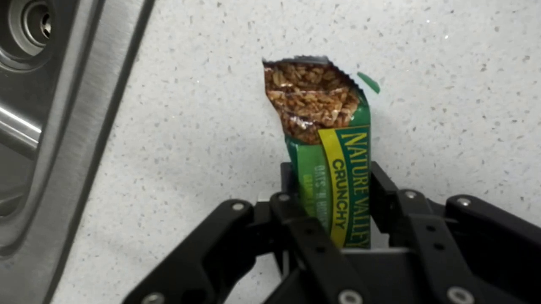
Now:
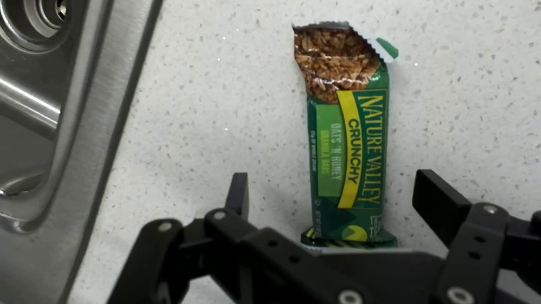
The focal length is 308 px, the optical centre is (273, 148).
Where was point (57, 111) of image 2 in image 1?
[38, 130]
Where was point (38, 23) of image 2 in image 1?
[23, 41]
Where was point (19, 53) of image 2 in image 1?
[3, 71]
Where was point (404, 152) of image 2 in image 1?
hidden
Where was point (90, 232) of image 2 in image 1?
[67, 259]
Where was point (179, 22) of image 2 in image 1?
[162, 54]
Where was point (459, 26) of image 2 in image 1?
[429, 68]
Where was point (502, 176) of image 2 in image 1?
hidden
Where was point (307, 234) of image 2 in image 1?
hidden
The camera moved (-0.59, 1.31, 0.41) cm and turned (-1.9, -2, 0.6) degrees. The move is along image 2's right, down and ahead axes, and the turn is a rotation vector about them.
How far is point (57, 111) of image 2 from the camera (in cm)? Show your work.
Match in image 1: (38, 130)
Lens distortion: small
Without the rotation = (38, 130) rotated by (1.9, 2, -0.6) degrees = (54, 123)
Disparity in y = 123 - 111 = 12 px
Pixels from centre = 123 - 148 = -25 px
Depth = (focal length * move down - pixels from centre * move ahead) / disparity = (308 * 1.31 - (-25) * 0.41) / 12 = (403.48 - (-10.25)) / 12 = 413.73 / 12 = 34.5 cm
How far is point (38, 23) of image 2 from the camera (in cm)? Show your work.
Match in image 1: (23, 41)
Lens distortion: small
Without the rotation = (23, 41) rotated by (1.9, 2, -0.6) degrees = (36, 35)
Disparity in y = 35 - 23 = 12 px
Pixels from centre = 35 - 148 = -113 px
Depth = (focal length * move down - pixels from centre * move ahead) / disparity = (308 * 1.31 - (-113) * 0.41) / 12 = (403.48 - (-46.33)) / 12 = 449.81 / 12 = 37.5 cm
